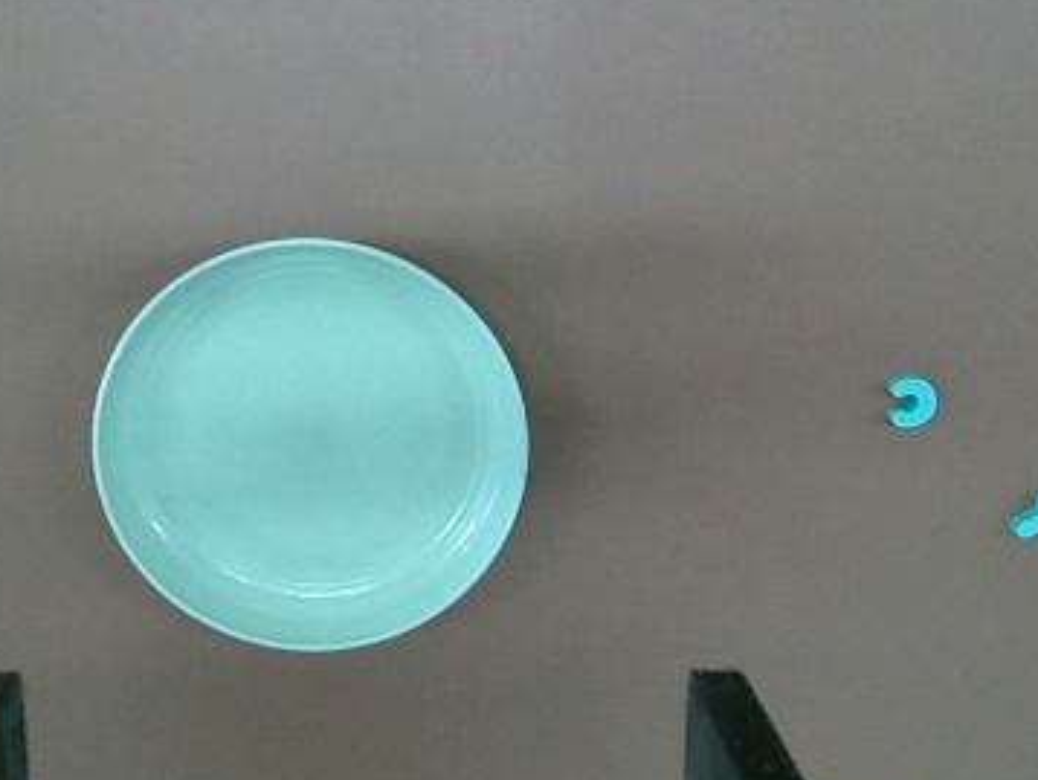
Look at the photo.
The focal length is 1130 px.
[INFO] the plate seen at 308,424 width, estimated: 19.7 centimeters
